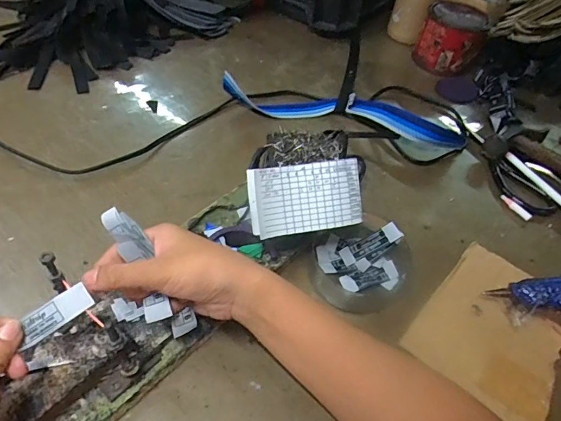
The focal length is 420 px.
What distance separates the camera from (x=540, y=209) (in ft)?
1.73

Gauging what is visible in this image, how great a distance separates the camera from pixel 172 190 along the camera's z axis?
19.76 inches

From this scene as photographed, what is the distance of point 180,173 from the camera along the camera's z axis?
520 mm

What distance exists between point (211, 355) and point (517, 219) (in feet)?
1.30

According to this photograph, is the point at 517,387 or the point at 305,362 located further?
the point at 517,387

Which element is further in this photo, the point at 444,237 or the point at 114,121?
the point at 114,121

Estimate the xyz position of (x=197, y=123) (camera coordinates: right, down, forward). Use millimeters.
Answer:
(-115, -121, 583)

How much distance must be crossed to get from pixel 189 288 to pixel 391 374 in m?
0.15

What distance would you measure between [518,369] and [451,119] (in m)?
0.39

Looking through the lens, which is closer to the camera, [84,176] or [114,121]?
[84,176]

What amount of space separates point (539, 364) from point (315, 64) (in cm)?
54.7

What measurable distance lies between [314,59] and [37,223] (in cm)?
51.2

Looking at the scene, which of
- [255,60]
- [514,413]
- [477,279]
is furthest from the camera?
[255,60]

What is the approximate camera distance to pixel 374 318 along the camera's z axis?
412mm

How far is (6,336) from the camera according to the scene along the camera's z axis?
0.28 m

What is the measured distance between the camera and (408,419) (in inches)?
11.00

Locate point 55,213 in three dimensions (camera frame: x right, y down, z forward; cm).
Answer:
(-24.8, 0.3, 46.2)

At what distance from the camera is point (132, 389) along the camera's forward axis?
33.1 centimetres

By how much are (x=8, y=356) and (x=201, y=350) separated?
0.497 ft

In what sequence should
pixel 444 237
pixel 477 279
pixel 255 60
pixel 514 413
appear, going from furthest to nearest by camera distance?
pixel 255 60, pixel 444 237, pixel 477 279, pixel 514 413

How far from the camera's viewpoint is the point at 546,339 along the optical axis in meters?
0.41

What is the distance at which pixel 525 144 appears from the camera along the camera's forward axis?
0.59 m

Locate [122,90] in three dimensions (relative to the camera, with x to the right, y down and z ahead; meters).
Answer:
(-0.233, -0.177, 0.622)
